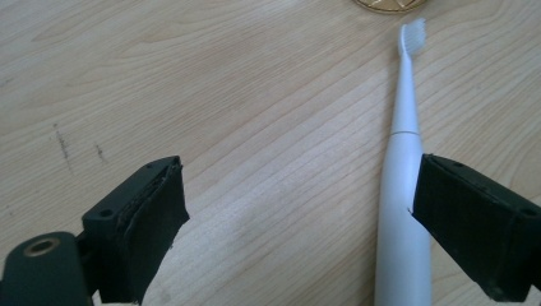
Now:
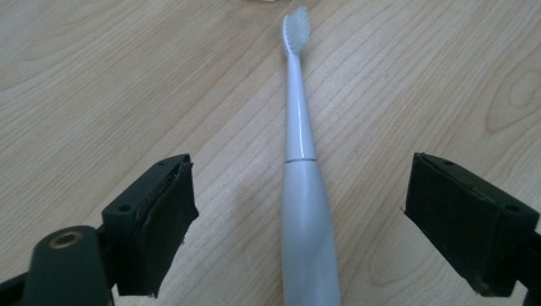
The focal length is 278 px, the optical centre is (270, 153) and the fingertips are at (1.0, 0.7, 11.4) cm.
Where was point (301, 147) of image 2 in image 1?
[409, 121]
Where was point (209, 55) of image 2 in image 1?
[330, 45]
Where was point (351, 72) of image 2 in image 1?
[448, 79]
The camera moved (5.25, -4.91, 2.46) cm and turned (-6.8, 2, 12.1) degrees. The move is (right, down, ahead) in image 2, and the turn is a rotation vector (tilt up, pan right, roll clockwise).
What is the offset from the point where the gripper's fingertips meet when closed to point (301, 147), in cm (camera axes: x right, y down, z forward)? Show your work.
Same point in image 1: (409, 121)
Lens distortion: small
Without the rotation = (409, 121) rotated by (6.8, -2, -12.1) degrees = (387, 60)
Disparity in y = 60 - 147 = -87 px
Pixels from centre = 60 - 153 = -93 px
Depth = (focal length * move down - pixels from centre * move ahead) / disparity = (278 * (-4.91) - (-93) * 2.46) / (-87) = (-1364.98 - (-228.78)) / (-87) = -1136.2 / (-87) = 13.1 cm
Right of the camera = (x - centre x) * depth / focal length = (301 - 270) * 13.1 / 278 = 1.5 cm
Down from the camera = (y - centre y) * depth / focal length = (147 - 153) * 13.1 / 278 = -0.3 cm
Offset = (right, down, depth) - fingertips = (1.5, -0.3, 13.1) - (1.0, 0.7, 11.4) = (0.5, -1.0, 1.7) cm
Would the fingertips close on that exact spot? no
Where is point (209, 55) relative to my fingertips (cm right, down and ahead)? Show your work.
Same point in image 1: (330, 45)
Lens distortion: small
Without the rotation = (330, 45) rotated by (6.8, -2, -12.1) degrees = (294, -4)
Disparity in x = 294 - 209 = 85 px
Pixels from centre = 294 - 270 = 24 px
Depth = (focal length * move right - pixels from centre * move ahead) / disparity = (278 * 5.25 - 24 * 2.46) / 85 = (1459.5 - 59.04) / 85 = 1400.46 / 85 = 16.5 cm
Right of the camera = (x - centre x) * depth / focal length = (209 - 270) * 16.5 / 278 = -3.6 cm
Down from the camera = (y - centre y) * depth / focal length = (55 - 153) * 16.5 / 278 = -5.8 cm
Offset = (right, down, depth) - fingertips = (-3.6, -5.8, 16.5) - (1.0, 0.7, 11.4) = (-4.6, -6.5, 5.1) cm
Would the fingertips close on that exact spot? no
